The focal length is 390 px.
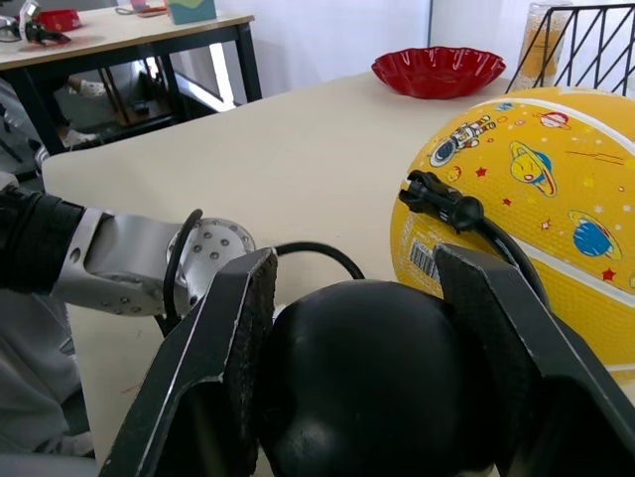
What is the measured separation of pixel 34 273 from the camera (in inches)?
8.48

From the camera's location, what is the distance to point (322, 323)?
0.250 feet

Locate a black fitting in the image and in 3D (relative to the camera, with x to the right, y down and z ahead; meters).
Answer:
(443, 201), at (0.052, -0.014, 0.159)

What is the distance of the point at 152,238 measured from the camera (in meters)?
0.243

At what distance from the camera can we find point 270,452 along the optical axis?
0.068m

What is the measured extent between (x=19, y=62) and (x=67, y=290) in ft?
3.955

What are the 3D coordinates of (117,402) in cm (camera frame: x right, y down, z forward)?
(-13.5, 11.3, 26.1)

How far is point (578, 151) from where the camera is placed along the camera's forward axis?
0.158 meters

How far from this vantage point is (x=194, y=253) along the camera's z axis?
0.777ft

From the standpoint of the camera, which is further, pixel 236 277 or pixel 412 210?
pixel 412 210

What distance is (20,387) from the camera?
2.628ft

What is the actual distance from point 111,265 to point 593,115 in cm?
25.7

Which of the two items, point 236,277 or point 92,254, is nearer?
point 236,277

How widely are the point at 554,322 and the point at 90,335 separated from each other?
33.4 centimetres

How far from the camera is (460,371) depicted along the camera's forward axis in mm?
68

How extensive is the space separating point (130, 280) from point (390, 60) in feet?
2.313

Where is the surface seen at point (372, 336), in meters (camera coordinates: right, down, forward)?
(0.010, 0.018, 0.072)

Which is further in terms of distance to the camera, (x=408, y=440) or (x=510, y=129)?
(x=510, y=129)
